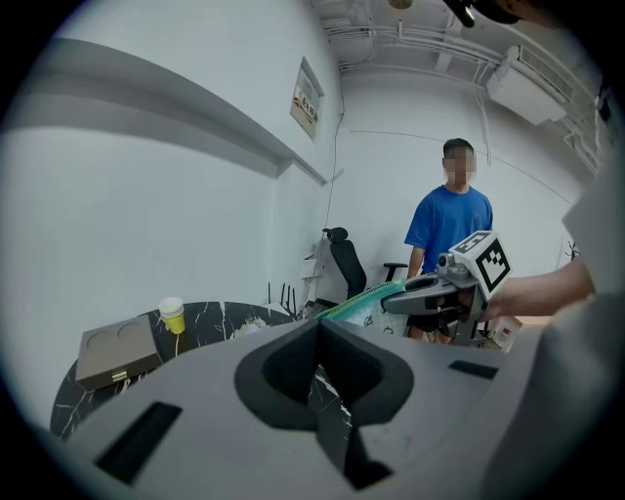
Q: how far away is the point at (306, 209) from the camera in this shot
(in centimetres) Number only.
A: 127.4
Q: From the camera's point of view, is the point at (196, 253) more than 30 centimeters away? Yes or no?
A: Yes
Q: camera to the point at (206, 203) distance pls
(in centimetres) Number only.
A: 53.0
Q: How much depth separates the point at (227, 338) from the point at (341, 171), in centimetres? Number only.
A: 110.3
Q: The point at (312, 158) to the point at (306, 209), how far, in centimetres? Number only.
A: 42.7
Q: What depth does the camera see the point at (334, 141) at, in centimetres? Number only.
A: 141.9
